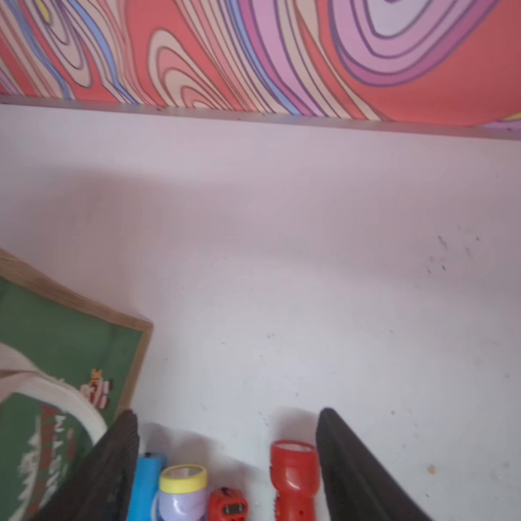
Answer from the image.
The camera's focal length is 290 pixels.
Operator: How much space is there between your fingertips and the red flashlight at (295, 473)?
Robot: 0.216 meters
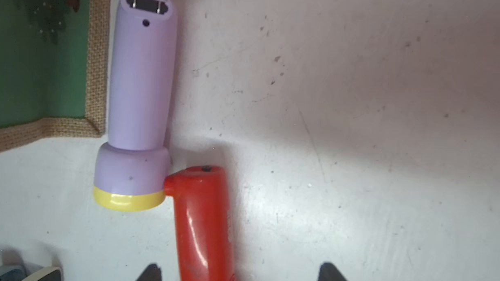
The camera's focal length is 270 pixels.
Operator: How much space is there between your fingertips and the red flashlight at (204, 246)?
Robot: 0.072 meters
